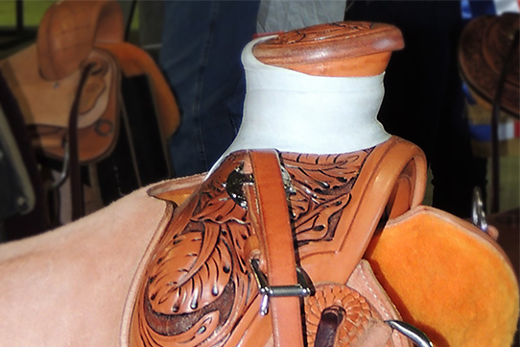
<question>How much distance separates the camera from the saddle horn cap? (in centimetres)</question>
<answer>70.0 centimetres.</answer>
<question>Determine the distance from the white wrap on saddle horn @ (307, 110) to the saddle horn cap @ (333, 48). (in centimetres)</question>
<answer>5.8 centimetres.</answer>
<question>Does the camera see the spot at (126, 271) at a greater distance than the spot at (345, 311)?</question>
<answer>Yes.</answer>
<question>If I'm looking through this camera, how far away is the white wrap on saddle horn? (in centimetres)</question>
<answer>73.5 centimetres.</answer>
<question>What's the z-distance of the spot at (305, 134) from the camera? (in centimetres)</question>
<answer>74.2 centimetres.</answer>
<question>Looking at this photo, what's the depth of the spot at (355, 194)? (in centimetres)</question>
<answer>69.2 centimetres.</answer>
